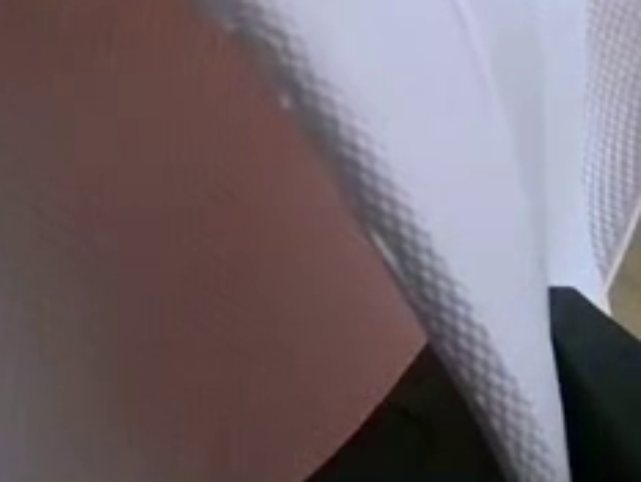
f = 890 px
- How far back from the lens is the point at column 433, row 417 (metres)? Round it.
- 0.07 m
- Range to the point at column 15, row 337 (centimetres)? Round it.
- 13 cm
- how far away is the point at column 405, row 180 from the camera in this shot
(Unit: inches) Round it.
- 3 in
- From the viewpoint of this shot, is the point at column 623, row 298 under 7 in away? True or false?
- False
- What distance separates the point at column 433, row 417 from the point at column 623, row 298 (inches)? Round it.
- 11 in
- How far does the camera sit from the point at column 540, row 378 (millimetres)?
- 77 mm
